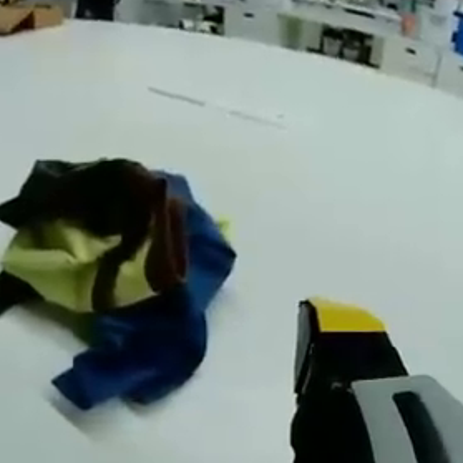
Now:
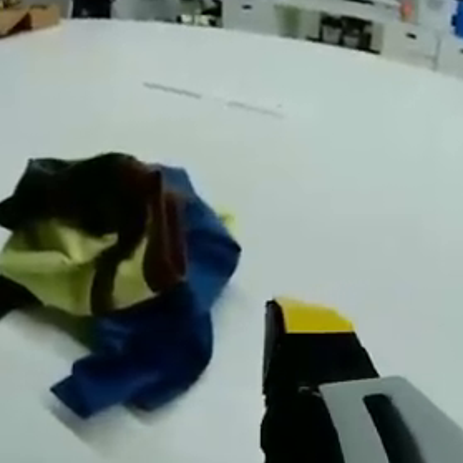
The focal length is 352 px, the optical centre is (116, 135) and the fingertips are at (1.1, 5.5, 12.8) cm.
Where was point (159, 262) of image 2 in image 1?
[162, 264]
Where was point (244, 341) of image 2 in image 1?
[237, 340]
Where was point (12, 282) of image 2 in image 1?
[15, 279]
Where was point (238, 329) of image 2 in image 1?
[231, 329]
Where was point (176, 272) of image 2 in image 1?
[177, 274]
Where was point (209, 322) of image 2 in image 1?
[204, 322]
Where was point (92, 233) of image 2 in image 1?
[96, 234]
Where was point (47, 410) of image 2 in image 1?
[47, 402]
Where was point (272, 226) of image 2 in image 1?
[268, 233]
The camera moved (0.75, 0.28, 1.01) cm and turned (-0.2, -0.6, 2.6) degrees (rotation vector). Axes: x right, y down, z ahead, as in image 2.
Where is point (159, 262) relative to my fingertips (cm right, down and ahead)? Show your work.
Same point in image 1: (162, 264)
Lens distortion: small
With the camera's turn undone = (162, 264) rotated by (0.2, 0.6, -2.6) degrees = (171, 260)
Disparity in x = 171 - 159 = 12 px
Pixels from centre = 171 - 116 = 55 px
Depth = (focal length · move right - pixels from centre · move ahead) / disparity = (352 · 0.75 - 55 · 1.01) / 12 = (264 - 55.55) / 12 = 208.45 / 12 = 17.4 cm
Right of the camera ≈ 2.2 cm
Down from the camera ≈ 6.6 cm
Offset = (right, down, depth) - fingertips = (2.2, 6.6, 17.4) - (1.1, 5.5, 12.8) = (1.1, 1.1, 4.6) cm
If I closed now, would that point be between the fingertips? no
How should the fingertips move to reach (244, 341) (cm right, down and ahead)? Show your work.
Same point in image 1: (237, 340)
Lens distortion: too large to triangulate
Depth ≈ 18.4 cm
Right of the camera ≈ 8.1 cm
Down from the camera ≈ 12.9 cm
Offset = (right, down, depth) - fingertips = (8.1, 12.9, 18.4) - (1.1, 5.5, 12.8) = (7.0, 7.4, 5.6) cm
If I closed now, would that point be between the fingertips? no
